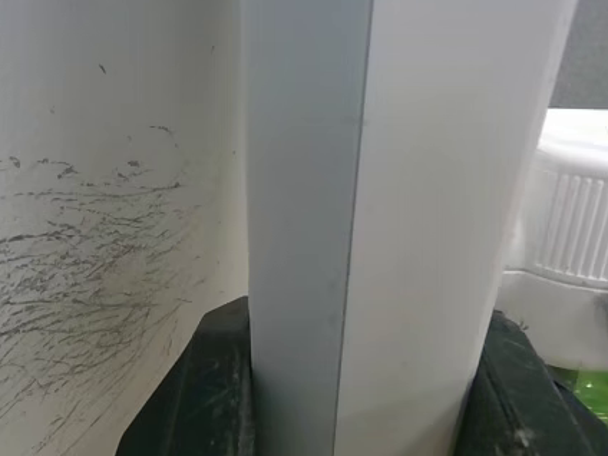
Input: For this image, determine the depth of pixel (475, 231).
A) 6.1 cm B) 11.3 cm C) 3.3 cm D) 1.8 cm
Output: A
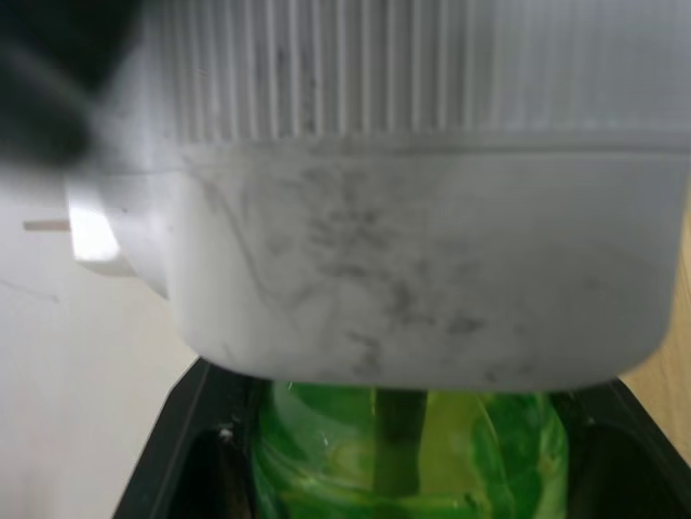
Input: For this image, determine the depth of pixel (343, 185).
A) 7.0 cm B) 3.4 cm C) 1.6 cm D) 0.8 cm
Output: A
